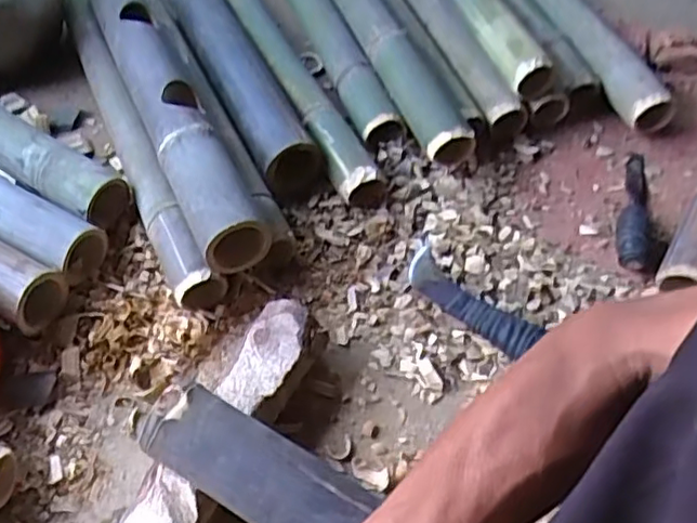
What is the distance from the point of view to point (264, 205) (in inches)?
29.17

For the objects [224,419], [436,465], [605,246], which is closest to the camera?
[436,465]

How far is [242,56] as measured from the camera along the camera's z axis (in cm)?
88.5

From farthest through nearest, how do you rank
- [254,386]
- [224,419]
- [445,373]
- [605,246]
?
1. [605,246]
2. [445,373]
3. [254,386]
4. [224,419]

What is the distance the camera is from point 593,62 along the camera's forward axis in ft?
2.836

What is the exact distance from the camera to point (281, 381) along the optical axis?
2.068 feet

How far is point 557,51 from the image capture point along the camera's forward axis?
0.873 meters

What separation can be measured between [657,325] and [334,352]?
1.374 feet

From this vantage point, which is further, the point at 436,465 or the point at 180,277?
the point at 180,277

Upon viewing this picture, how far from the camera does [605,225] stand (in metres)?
0.780

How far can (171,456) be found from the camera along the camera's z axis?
53.7cm

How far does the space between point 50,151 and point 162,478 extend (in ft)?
1.426

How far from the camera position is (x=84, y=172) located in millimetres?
757

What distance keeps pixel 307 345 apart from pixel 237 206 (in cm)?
15.9

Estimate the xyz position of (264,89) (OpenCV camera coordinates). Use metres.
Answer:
(-0.108, -0.219, 0.835)

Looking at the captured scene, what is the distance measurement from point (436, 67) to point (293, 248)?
0.322 metres

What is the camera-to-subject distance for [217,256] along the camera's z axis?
0.678 m

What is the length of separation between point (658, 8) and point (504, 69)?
28.2cm

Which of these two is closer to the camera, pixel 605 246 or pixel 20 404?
pixel 20 404

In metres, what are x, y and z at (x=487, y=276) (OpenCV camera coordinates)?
(0.151, 0.017, 0.750)

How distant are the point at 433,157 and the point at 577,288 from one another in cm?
21.6

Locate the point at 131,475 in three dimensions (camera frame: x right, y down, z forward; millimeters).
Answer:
(-212, 209, 628)

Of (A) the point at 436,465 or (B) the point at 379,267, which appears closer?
(A) the point at 436,465
